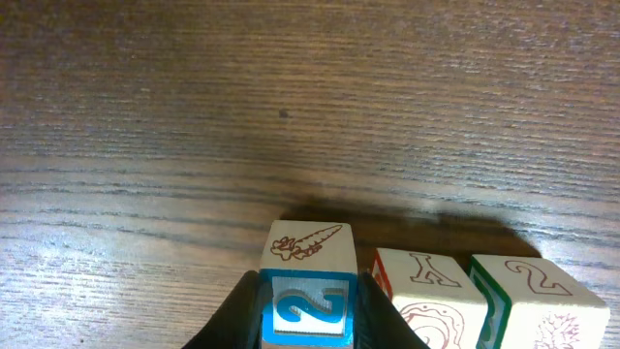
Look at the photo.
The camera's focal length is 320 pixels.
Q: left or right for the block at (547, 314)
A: Right
